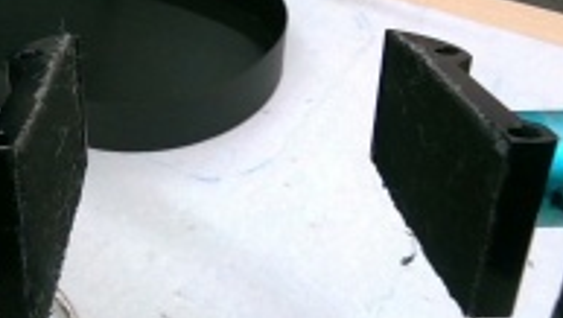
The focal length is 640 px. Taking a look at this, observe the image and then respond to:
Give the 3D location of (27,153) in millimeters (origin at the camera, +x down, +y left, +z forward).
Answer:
(-1, 32, 76)

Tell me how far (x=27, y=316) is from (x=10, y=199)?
0.016 meters

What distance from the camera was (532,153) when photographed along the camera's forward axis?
0.078m

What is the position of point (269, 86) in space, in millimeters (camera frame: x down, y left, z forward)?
(-37, 7, 321)

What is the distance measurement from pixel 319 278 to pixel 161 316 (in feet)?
0.201

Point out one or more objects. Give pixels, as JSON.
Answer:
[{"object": "tray", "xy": [205, 74]}]

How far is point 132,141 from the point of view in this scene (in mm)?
287

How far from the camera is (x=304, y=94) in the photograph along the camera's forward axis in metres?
0.333

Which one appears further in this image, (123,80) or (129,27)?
(129,27)

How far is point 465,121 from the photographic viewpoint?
0.283ft

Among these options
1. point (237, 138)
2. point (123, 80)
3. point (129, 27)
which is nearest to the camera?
point (237, 138)

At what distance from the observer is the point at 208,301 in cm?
23.7

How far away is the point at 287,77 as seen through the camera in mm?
343

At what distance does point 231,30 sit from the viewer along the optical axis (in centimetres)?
37.3

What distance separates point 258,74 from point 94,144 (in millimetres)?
84

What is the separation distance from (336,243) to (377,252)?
0.052ft

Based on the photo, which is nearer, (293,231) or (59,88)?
(59,88)

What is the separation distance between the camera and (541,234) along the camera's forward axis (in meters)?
0.276
